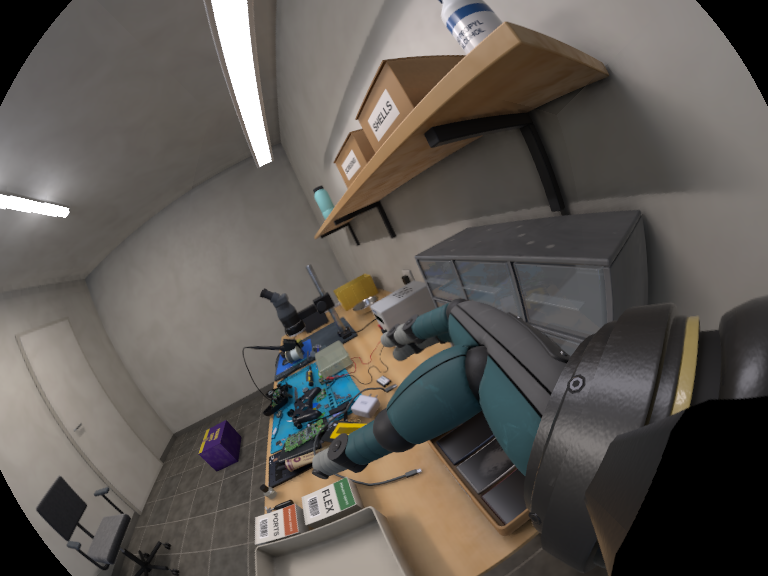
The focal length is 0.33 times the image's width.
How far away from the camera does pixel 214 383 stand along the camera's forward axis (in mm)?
2457

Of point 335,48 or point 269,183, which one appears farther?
point 269,183

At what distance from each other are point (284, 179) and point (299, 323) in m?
2.131

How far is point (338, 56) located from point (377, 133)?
603 millimetres

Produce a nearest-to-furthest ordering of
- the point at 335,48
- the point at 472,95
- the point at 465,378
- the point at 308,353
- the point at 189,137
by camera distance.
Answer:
the point at 465,378
the point at 472,95
the point at 335,48
the point at 308,353
the point at 189,137

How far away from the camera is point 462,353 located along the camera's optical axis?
75 mm

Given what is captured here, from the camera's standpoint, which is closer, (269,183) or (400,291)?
(400,291)

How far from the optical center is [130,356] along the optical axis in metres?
2.017

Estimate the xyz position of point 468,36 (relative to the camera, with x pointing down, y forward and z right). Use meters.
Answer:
(-0.252, 0.157, 0.085)

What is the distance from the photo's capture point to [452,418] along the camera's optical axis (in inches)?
2.78

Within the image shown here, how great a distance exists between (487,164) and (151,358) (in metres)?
3.676

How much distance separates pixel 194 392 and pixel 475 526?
11.165 feet

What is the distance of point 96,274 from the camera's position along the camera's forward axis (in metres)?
1.748

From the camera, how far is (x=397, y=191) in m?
0.798

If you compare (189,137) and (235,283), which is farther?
(235,283)

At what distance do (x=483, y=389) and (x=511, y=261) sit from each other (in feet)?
0.868

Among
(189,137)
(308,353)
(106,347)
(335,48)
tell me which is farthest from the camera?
(106,347)

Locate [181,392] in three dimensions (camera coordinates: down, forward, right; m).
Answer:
(1.306, 2.304, -2.530)

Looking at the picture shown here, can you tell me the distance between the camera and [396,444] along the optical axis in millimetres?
78

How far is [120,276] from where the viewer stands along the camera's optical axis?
6.274 feet

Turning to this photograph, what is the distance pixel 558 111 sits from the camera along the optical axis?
9.31 inches

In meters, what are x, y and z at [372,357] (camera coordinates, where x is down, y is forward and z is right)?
(0.237, 0.850, -0.039)

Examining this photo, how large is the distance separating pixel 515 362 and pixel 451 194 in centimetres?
57.8
